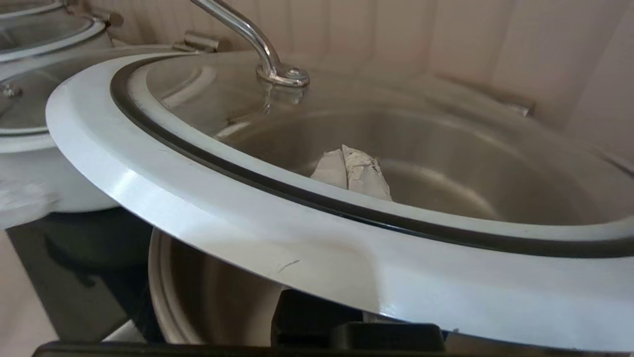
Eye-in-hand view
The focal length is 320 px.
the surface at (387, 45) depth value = 14.0in
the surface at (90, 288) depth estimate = 12.2in
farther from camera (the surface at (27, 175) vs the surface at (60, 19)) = the surface at (60, 19)
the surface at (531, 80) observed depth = 10.9in
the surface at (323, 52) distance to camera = 16.7in
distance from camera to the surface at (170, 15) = 25.5in
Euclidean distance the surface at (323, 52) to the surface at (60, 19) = 35.0in
